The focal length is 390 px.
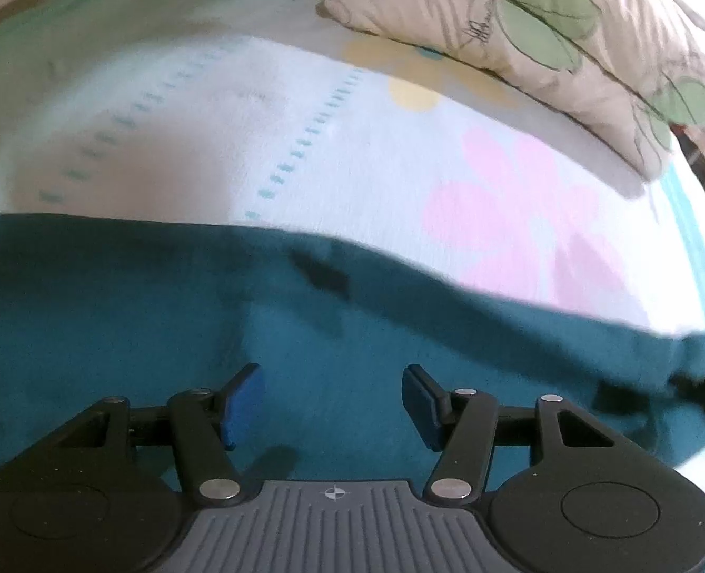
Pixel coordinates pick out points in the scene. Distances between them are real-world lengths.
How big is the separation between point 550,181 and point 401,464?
0.290 m

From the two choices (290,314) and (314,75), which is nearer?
(290,314)

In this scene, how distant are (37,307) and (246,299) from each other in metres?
0.115

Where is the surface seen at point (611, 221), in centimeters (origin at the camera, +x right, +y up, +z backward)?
(26.4, 6.5, -33.0)

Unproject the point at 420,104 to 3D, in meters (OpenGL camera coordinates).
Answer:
(0.065, 0.168, -0.332)

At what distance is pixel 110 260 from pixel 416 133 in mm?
247

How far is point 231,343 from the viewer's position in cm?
17.9

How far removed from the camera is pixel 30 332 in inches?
5.72

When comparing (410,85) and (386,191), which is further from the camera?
(410,85)

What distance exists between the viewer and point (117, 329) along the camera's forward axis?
0.164 meters

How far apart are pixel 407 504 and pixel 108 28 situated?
0.485 m

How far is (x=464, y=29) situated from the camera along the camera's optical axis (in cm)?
38.6

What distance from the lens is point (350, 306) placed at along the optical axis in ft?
0.681

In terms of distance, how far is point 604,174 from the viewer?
0.379m

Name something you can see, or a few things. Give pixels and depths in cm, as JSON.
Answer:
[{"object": "pillow", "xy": [522, 11], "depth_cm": 34.3}, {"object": "bed", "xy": [232, 143], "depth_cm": 24.6}, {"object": "teal pants", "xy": [127, 312], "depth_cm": 17.0}]

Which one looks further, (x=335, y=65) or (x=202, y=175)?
(x=335, y=65)

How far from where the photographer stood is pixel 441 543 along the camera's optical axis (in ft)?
0.157

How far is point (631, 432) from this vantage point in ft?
0.666
